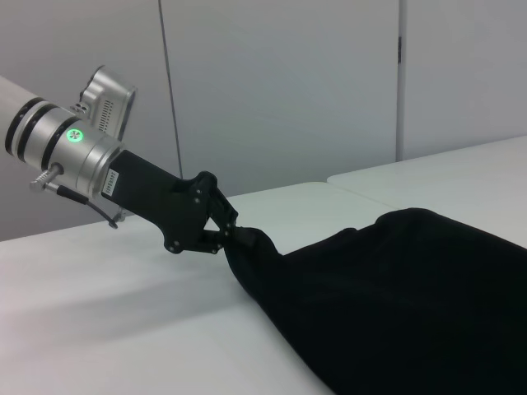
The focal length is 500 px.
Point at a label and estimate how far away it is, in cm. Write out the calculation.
Pixel: (112, 176)
Edge pixels: (106, 194), (114, 171)
Size in pixels = sqrt((114 - 106)^2 + (194 - 171)^2) = 24 px
Actual size ≈ 2.0 cm
Distance = focal length * actual size / size in pixels = 500 * 2.0 / 24 = 41.7 cm
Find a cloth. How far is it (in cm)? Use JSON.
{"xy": [408, 304], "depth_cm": 40.4}
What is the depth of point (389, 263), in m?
0.468
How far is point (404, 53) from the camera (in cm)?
84.4
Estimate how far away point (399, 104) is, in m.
0.876
